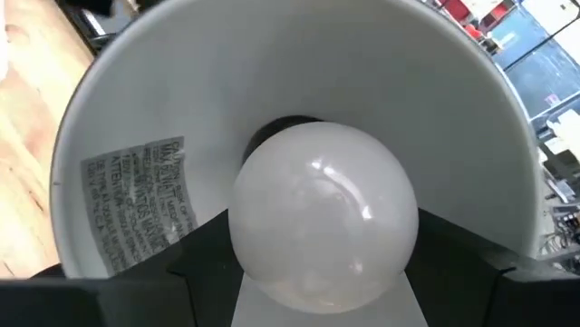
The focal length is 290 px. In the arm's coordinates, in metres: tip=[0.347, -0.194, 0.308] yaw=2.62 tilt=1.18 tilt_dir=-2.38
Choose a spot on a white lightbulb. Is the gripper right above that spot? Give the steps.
White lightbulb: pixel (322, 218)
Spot straight below the gripper: (323, 214)
Offset right in the image ≈ -0.019 m
Offset up in the image ≈ -0.020 m
Image right, in the arm's axes = (cos(yaw), sin(yaw)) = (cos(2.62), sin(2.62)) = (-0.867, 0.498)
Image up, in the arm's axes = (-sin(yaw), cos(yaw)) = (-0.498, -0.867)
Move = offset right × image right + offset up × image up = -0.019 × (-0.867, 0.498) + (-0.020) × (-0.498, -0.867) = (0.026, 0.008) m
New position = tip + move = (0.347, -0.194) + (0.026, 0.008) = (0.373, -0.186) m
Length of the move = √(0.026² + 0.008²) = 0.027 m
Lined up (within 0.02 m)? 0.027 ≥ 0.02, so no
